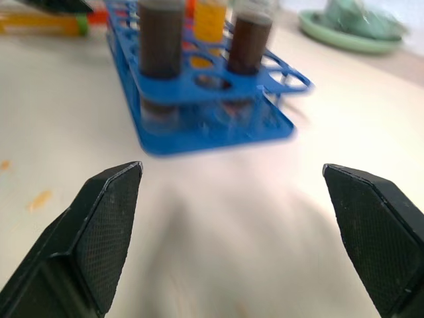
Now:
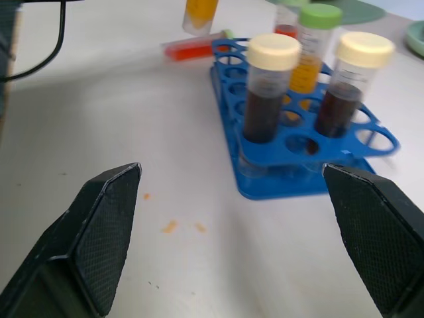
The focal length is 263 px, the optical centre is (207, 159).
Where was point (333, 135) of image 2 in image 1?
[246, 73]
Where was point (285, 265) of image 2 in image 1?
[207, 224]
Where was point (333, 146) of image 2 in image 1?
[248, 82]
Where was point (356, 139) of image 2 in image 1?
[270, 77]
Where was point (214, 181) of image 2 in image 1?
[110, 143]
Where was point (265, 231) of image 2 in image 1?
[178, 190]
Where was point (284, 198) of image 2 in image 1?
[200, 154]
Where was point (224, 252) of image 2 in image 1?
hidden
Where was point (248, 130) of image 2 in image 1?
[145, 62]
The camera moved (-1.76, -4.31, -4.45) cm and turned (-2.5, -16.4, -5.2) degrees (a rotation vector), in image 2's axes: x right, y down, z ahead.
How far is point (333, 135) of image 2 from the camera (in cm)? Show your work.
Same point in image 1: (246, 73)
Lens distortion: small
With the camera's turn undone = (246, 73) rotated by (2.5, 16.4, 5.2) degrees = (339, 59)
Disparity in y = 59 - 135 = -76 px
Pixels from centre = 59 - 159 = -100 px
Depth = (focal length · move down - pixels from centre · move ahead) / disparity = (263 · (-4.31) - (-100) · (-4.45)) / (-76) = (-1133.53 - 445) / (-76) = -1578.53 / (-76) = 20.8 cm
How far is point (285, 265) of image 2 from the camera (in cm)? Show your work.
Same point in image 1: (207, 224)
Lens distortion: small
With the camera's turn undone = (207, 224) rotated by (2.5, 16.4, 5.2) degrees = (278, 217)
Disparity in y = 217 - 265 = -48 px
Pixels from centre = 217 - 159 = 58 px
Depth = (focal length · move down - pixels from centre · move ahead) / disparity = (263 · (-4.31) - 58 · (-4.45)) / (-48) = (-1133.53 - (-258.1)) / (-48) = -875.43 / (-48) = 18.2 cm
